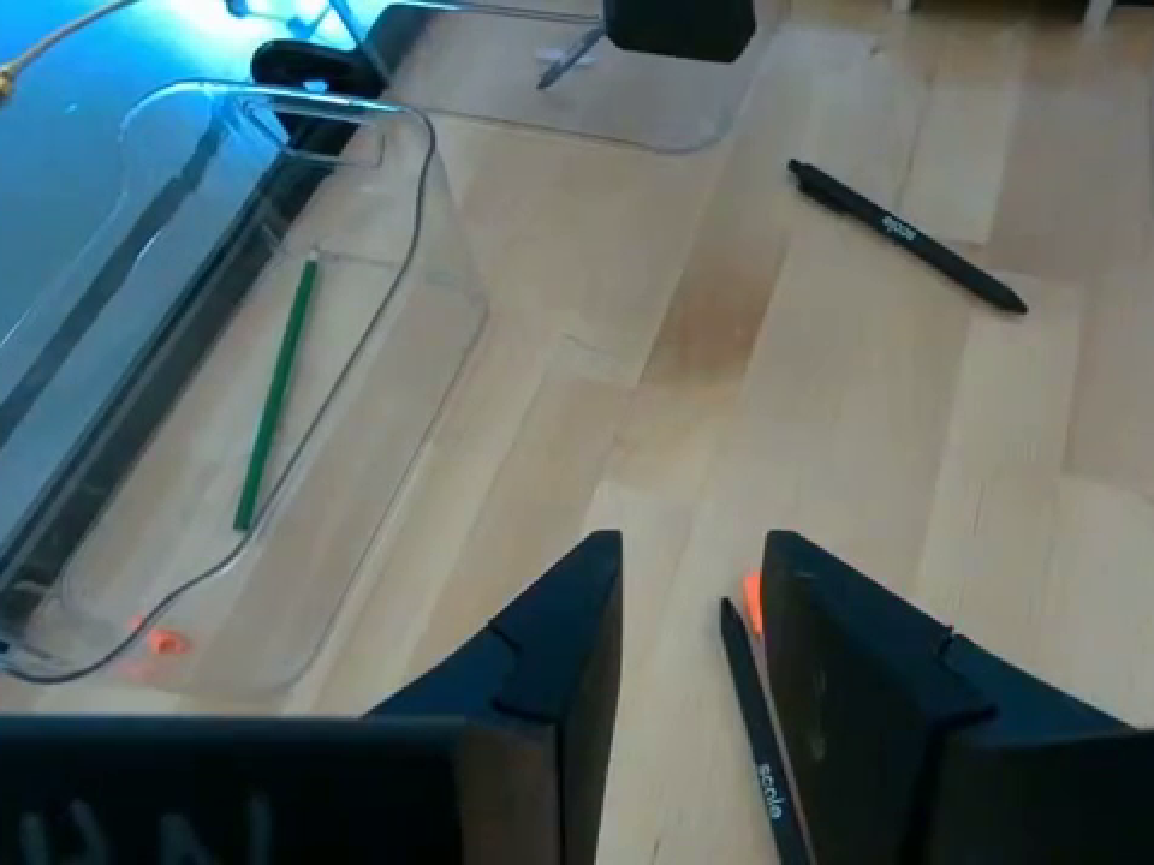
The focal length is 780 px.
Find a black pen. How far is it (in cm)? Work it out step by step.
Location: (823, 188)
Edges: (789, 168), (1028, 311)
Apparent size = √((1028 - 789)² + (311 - 168)²) = 279 px
Physical size ≈ 14.3 cm
Depth = focal length × physical size / apparent size = 780 × 14.3 / 279 = 40.0 cm
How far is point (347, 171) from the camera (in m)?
0.479
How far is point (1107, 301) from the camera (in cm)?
35.6
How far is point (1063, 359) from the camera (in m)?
0.346
